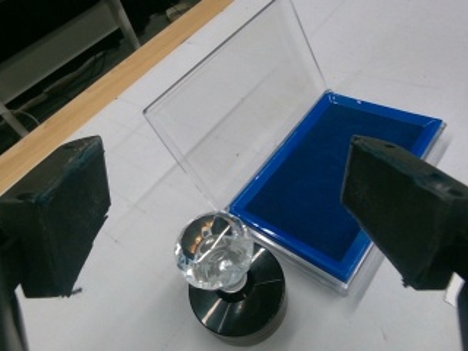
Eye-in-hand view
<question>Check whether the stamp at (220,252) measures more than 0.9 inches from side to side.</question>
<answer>Yes</answer>
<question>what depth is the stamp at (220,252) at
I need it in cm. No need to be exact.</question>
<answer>Approx. 13 centimetres</answer>
